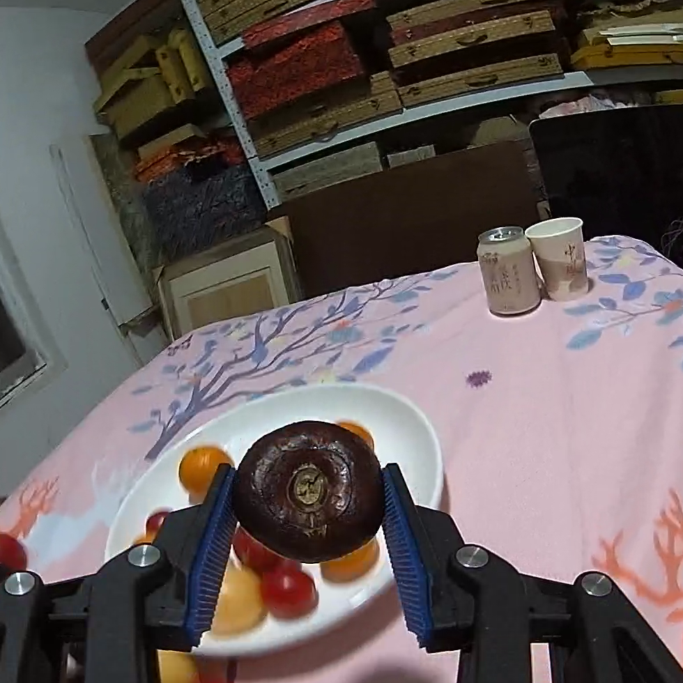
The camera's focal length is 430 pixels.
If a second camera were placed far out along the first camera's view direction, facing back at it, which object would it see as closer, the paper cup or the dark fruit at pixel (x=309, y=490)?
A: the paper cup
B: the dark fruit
A
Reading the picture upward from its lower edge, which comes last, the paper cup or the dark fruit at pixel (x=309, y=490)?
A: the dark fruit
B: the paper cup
B
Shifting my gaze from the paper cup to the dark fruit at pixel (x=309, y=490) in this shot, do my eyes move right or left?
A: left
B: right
A
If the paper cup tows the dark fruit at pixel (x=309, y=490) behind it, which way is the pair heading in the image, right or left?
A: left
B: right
B
